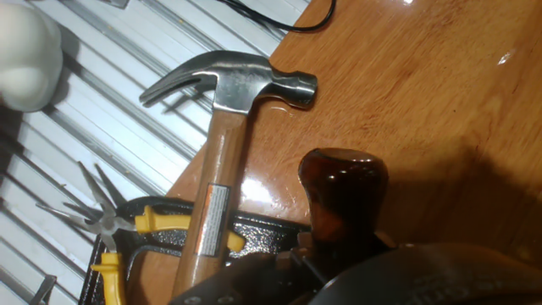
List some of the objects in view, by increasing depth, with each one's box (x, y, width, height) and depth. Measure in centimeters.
1. claw hammer: [140, 51, 178, 246], 30.0 cm
2. white rounded object: [0, 3, 63, 109], 30.5 cm
3. yellow handled pliers: [36, 163, 209, 142], 30.6 cm

